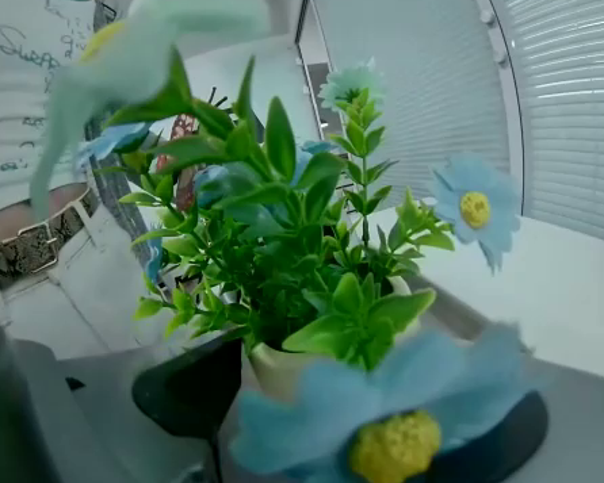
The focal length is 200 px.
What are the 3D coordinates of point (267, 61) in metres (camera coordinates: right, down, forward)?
(-0.443, -1.981, 1.834)

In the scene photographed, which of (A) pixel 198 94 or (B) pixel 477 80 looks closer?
(B) pixel 477 80

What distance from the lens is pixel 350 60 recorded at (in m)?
0.864

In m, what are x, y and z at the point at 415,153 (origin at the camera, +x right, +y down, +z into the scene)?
(0.431, -0.344, 0.678)

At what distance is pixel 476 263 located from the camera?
0.681ft

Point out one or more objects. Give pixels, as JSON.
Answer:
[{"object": "blue bloom", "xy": [385, 429]}]

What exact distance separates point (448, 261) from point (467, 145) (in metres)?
0.444

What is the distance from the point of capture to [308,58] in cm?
184.5

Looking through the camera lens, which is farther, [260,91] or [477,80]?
[260,91]

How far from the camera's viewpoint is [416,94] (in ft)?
1.780

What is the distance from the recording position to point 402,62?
0.532 meters

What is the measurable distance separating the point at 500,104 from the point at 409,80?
0.373 meters

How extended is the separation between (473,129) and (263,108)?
7.139 ft

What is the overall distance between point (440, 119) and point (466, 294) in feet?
1.970

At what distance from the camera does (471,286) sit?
176 mm

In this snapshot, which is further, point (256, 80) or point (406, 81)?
point (256, 80)

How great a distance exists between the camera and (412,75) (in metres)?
0.518

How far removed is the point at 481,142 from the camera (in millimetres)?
380
